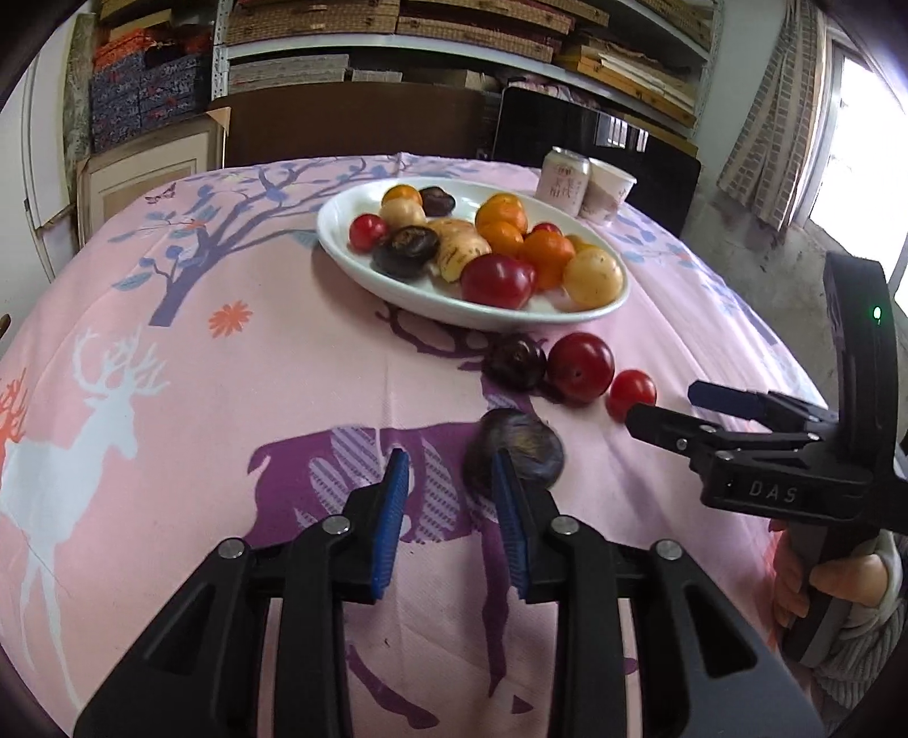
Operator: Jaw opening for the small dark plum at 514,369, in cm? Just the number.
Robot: 3
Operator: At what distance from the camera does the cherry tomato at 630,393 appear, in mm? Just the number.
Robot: 178
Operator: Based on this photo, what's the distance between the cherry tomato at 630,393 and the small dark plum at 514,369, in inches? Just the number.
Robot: 3
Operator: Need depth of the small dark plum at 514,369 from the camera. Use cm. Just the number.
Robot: 18
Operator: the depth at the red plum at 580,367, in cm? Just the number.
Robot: 17
